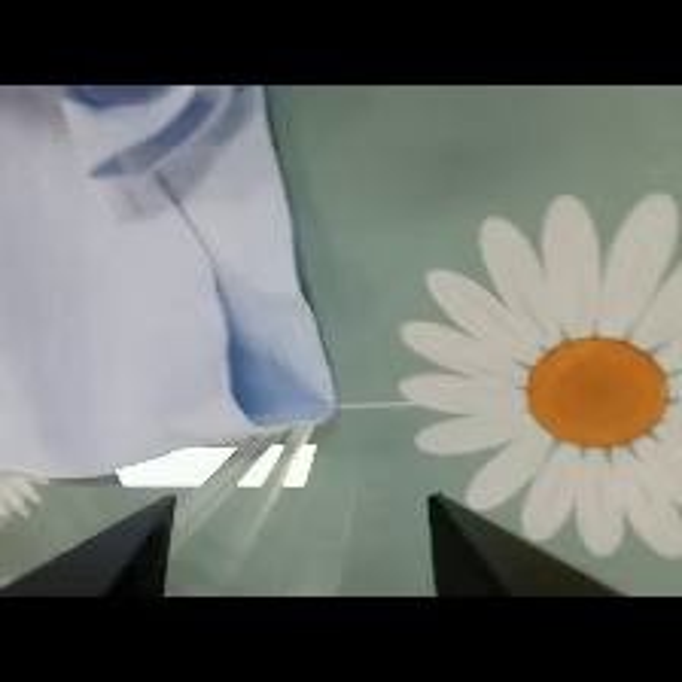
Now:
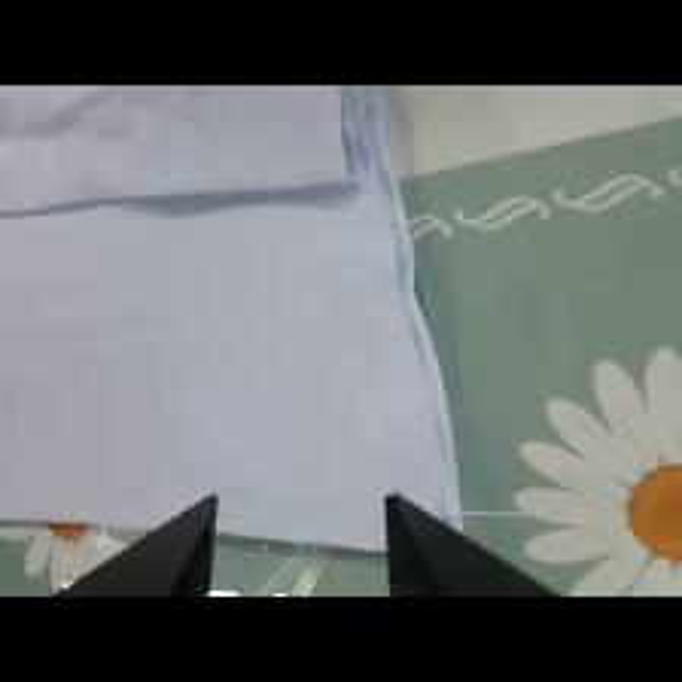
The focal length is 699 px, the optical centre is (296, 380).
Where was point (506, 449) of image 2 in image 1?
[385, 330]
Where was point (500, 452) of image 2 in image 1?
[379, 334]
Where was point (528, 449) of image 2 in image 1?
[410, 332]
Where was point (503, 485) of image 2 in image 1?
[386, 372]
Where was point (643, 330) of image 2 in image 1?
[535, 171]
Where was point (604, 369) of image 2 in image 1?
[491, 229]
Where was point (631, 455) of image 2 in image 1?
[528, 330]
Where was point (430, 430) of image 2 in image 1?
[297, 314]
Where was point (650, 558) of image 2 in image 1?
[554, 445]
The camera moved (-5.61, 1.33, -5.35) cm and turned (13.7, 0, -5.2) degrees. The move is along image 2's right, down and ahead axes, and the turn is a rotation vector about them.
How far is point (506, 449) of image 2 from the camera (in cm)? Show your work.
In image 1: (385, 330)
Lens distortion: small
With the camera's turn undone = (385, 330) rotated by (-13.7, 0, 5.2) degrees = (383, 507)
Shift in x = 383 - 506 = -123 px
Pixels from centre = 383 - 296 = 87 px
Depth = (focal length · move right - pixels from centre · move ahead) / shift = (699 · (-5.61) - 87 · (-5.35)) / (-123) = (-3921.39 - (-465.45)) / (-123) = -3455.94 / (-123) = 28.1 cm
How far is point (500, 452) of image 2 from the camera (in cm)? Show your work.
In image 1: (379, 334)
Lens distortion: small
With the camera's turn undone = (379, 334) rotated by (-13.7, 0, 5.2) degrees = (376, 510)
Shift in x = 376 - 500 = -124 px
Pixels from centre = 376 - 296 = 80 px
Depth = (focal length · move right - pixels from centre · move ahead) / shift = (699 · (-5.61) - 80 · (-5.35)) / (-124) = (-3921.39 - (-428)) / (-124) = -3493.39 / (-124) = 28.2 cm
